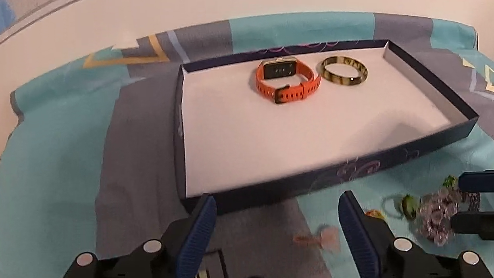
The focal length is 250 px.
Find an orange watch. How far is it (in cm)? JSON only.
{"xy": [286, 67], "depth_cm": 28.7}
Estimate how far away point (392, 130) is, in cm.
23.1
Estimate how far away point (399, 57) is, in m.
0.31
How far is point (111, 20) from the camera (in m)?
0.28
